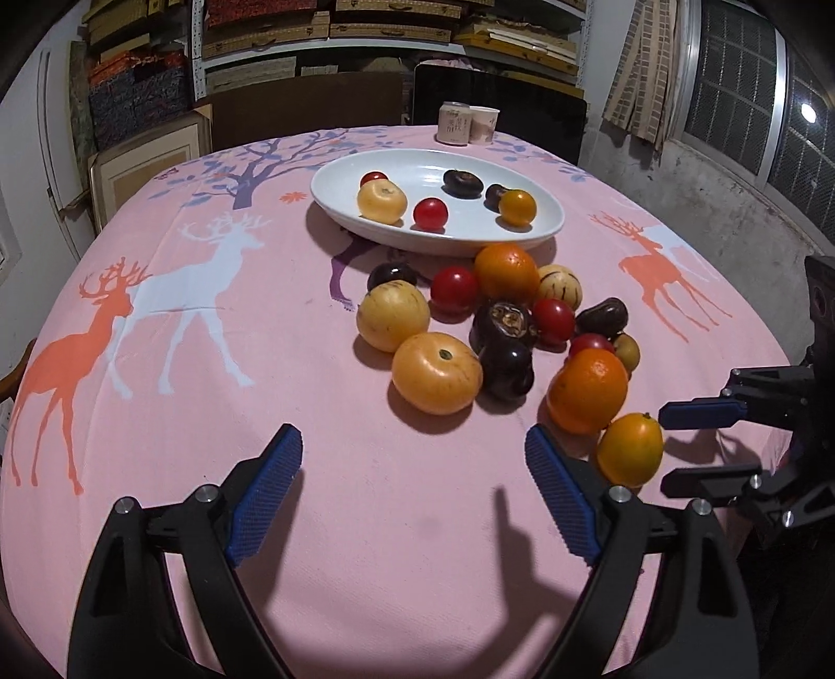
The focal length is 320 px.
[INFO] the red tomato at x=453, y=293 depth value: 7.8 inches
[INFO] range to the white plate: 14.6 inches
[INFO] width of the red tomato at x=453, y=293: 1.2 inches
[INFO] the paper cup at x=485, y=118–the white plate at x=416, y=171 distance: 12.6 inches
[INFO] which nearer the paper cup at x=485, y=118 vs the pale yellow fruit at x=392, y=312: the pale yellow fruit
